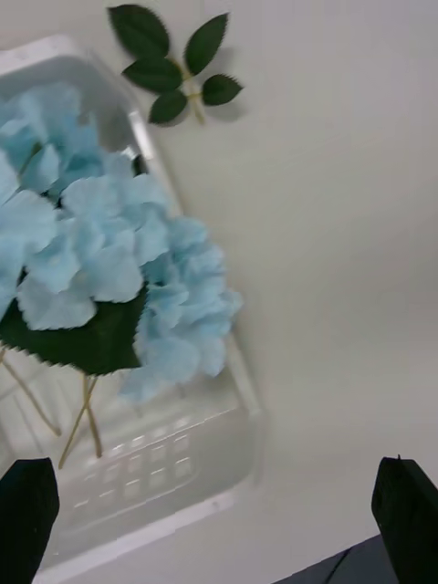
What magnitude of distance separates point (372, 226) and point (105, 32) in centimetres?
34.8

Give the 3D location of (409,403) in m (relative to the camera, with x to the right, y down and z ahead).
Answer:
(0.227, 0.132, 0.420)

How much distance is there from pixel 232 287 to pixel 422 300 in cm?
22.3

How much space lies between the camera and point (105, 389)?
1.227ft

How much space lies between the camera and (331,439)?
0.414 m

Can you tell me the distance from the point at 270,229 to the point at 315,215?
0.052 m

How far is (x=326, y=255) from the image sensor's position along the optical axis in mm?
397

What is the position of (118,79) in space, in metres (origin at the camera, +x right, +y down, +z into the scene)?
(-0.101, -0.217, 0.362)

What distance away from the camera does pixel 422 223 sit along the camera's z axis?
40.5 cm

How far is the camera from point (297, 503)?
0.416m

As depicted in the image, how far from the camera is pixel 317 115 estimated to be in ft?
1.265

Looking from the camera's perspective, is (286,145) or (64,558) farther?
(286,145)

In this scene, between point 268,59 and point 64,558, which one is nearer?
point 64,558

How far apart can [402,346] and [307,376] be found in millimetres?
119

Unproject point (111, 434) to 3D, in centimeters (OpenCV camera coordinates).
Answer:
(-11.1, 15.1, 37.7)

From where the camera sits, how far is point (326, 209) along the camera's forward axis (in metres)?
0.394

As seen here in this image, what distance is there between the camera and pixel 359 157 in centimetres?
39.3

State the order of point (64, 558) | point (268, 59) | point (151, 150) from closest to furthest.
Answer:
point (64, 558), point (151, 150), point (268, 59)

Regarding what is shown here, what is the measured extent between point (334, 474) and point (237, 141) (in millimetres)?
394

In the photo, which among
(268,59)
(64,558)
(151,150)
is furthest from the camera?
(268,59)

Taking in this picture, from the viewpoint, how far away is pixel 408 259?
1.335ft

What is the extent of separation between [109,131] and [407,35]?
1.119 feet

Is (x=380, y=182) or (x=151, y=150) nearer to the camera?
(x=151, y=150)
